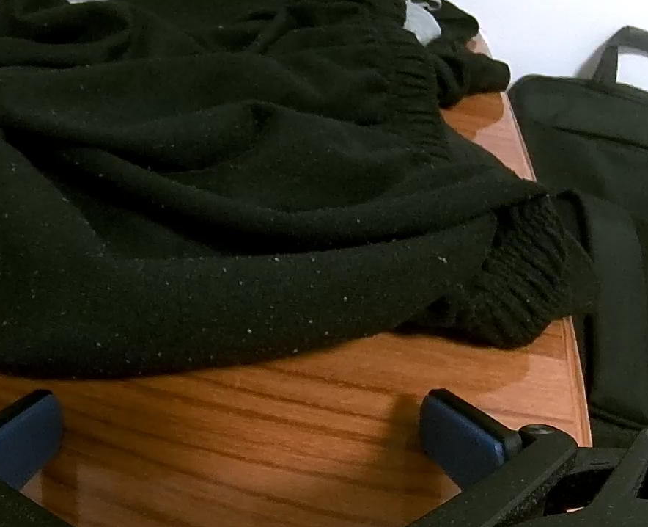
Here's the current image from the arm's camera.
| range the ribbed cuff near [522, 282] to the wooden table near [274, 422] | 9.1 centimeters |
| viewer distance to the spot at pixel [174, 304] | 13.2 centimeters |
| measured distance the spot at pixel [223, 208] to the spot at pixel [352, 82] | 11.7 centimeters |
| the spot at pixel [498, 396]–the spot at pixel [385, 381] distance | 3.9 centimeters |
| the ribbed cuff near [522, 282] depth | 17.2 centimeters |
